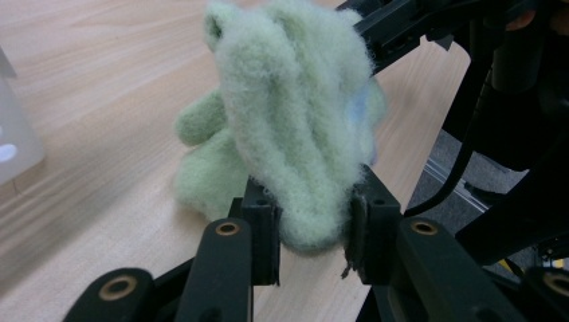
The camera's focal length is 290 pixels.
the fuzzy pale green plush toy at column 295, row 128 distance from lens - 8.4 cm
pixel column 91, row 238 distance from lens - 13.6 cm
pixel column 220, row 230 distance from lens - 6.9 cm
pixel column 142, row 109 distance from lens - 18.3 cm
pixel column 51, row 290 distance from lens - 12.2 cm
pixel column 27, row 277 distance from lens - 12.1 cm
